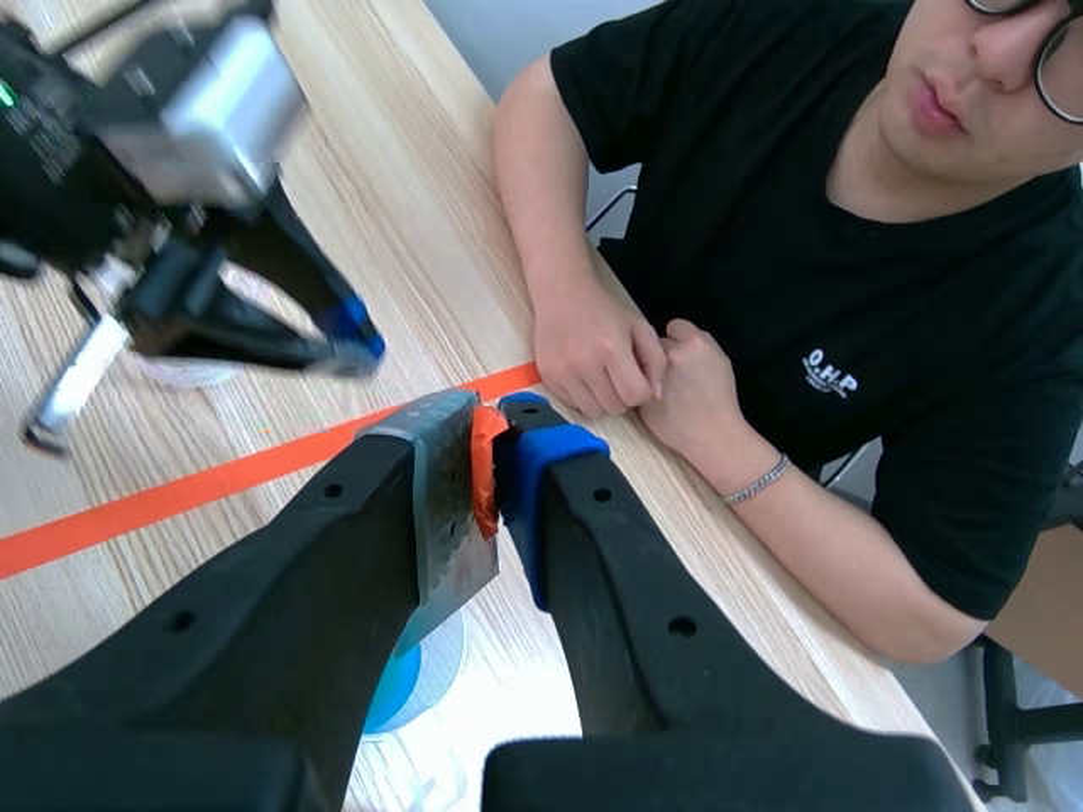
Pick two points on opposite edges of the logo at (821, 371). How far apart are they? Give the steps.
Physical size ≈ 5.0 cm
Edges: (805, 358), (849, 395)
Apparent size = √((849 - 805)² + (395 - 358)²) = 57 px
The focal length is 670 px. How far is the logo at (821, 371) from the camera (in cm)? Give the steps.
Distance from the camera = focal length × physical size / apparent size = 670 × 5.0 / 57 = 58.8 cm
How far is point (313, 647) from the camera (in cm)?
7.8
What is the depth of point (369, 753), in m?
0.358
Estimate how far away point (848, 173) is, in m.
0.521
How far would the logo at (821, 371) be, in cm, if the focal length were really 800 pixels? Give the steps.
Distance from the camera = focal length × physical size / apparent size = 800 × 5.0 / 57 = 70.2 cm
